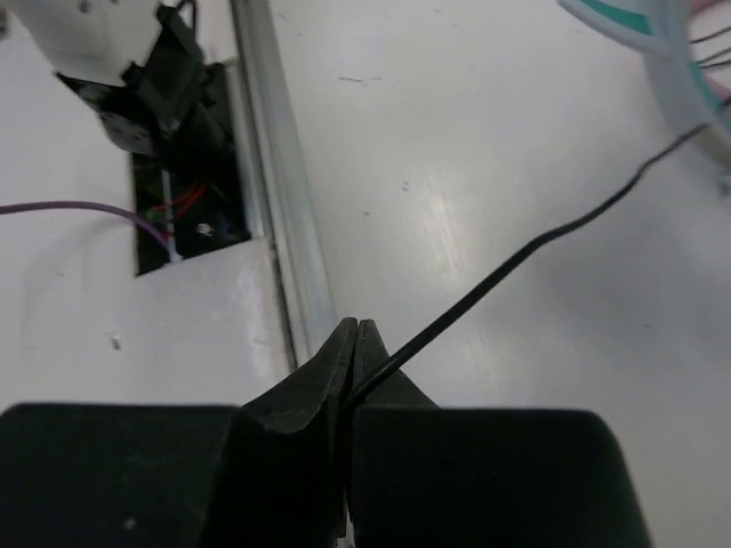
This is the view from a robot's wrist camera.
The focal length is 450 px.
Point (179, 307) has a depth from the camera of 38 centimeters.
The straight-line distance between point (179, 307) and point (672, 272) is 39 centimeters.
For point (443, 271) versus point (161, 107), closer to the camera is point (161, 107).
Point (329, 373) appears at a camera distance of 9 centimeters.
